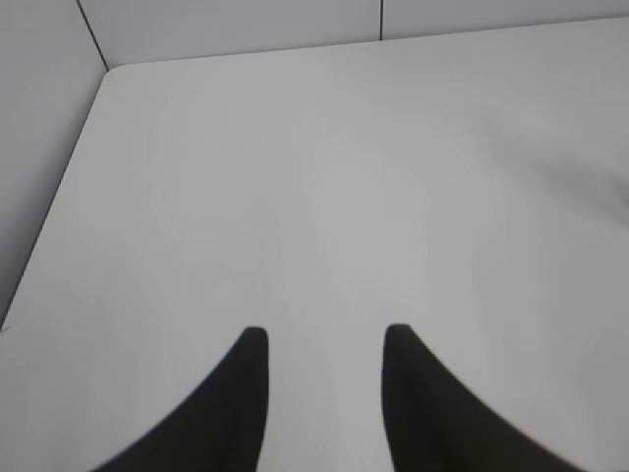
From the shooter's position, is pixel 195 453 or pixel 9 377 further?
pixel 9 377

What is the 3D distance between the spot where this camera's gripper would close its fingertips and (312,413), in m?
0.237

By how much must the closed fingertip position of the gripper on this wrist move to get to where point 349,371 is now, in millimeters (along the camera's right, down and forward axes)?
(23, 75, 234)

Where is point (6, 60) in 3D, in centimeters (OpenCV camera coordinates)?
(-30.1, -15.5, 47.5)

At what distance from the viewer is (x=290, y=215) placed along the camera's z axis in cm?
46.3

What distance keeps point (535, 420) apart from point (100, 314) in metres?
0.338

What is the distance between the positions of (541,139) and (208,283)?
368 mm

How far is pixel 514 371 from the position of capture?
34.4cm

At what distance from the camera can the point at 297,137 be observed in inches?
21.41

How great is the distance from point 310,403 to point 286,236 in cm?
15.6

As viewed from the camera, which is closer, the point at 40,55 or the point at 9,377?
the point at 9,377

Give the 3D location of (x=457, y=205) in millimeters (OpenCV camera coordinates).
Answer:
(134, -14, 456)

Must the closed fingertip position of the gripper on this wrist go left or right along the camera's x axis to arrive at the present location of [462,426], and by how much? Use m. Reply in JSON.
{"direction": "right", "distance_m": 0.020}

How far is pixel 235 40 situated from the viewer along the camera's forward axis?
2.187 feet

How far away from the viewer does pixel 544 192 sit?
458mm

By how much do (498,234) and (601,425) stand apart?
166 millimetres

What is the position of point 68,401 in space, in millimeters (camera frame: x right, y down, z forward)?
(-180, 133, 356)

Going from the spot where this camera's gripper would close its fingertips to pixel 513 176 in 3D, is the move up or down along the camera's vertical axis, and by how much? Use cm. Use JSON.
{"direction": "up", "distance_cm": 7.8}

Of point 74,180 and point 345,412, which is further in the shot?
point 74,180

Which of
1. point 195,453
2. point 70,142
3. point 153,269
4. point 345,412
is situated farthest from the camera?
point 70,142

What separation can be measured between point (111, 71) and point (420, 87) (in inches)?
16.50

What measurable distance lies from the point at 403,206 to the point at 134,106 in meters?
0.368

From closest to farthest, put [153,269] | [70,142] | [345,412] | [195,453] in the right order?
[195,453] → [345,412] → [153,269] → [70,142]

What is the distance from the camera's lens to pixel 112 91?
637 millimetres

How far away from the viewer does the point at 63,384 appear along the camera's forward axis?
36.5 cm

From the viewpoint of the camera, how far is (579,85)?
22.33 inches

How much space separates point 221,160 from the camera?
52.7 cm
